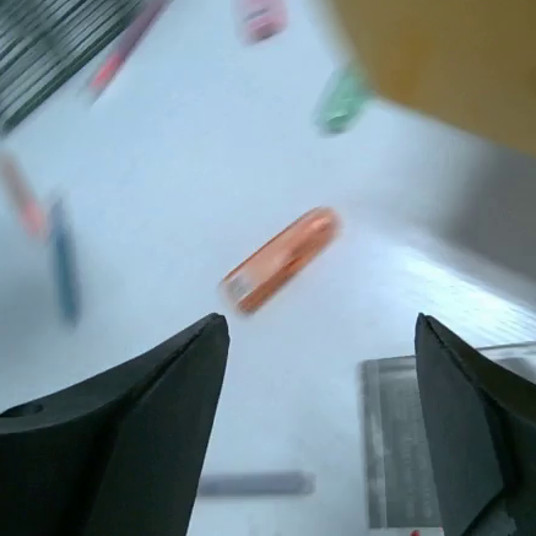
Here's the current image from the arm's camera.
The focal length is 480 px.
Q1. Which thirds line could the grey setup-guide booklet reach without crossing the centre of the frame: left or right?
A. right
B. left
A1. A

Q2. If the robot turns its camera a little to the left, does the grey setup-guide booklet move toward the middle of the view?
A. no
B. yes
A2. A

